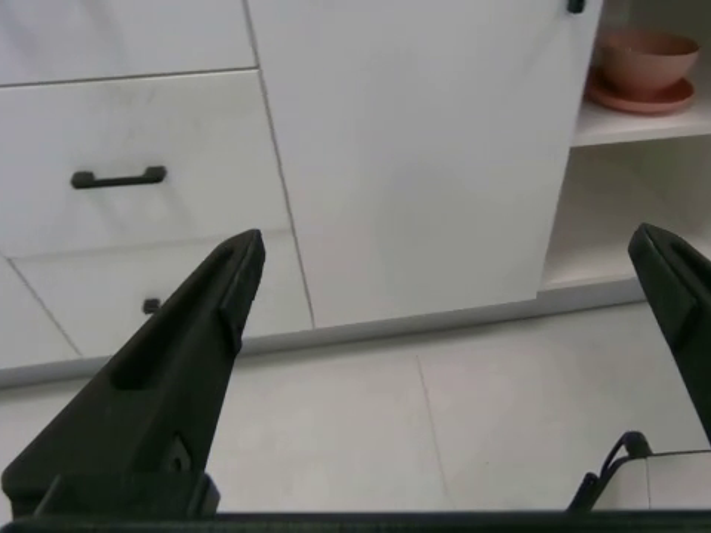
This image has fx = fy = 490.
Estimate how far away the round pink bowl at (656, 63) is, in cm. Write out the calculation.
Real size ~ 13.1 cm
Edge pixels: (602, 63), (693, 63)
Size in pixels = 693 - 602 = 91 px
Depth = focal length * real size / size in pixels = 490 * 13.1 / 91 = 70.5 cm
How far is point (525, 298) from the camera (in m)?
0.849
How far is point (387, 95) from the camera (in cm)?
57.5
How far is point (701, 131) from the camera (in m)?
0.725
